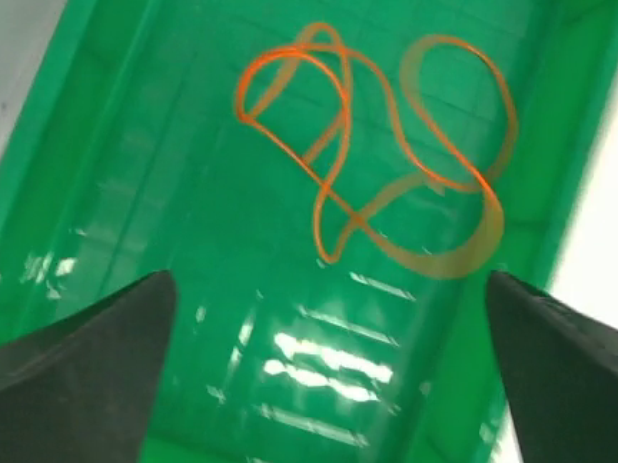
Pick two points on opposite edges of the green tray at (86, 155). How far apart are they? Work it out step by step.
Actual span ≈ 23.8 cm
Edge pixels: (35, 82), (557, 253)
Span in pixels = √((557 − 35)² + (253 − 82)²) = 549 px
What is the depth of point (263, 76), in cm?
30.9
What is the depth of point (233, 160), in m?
0.306
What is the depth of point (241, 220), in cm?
30.5
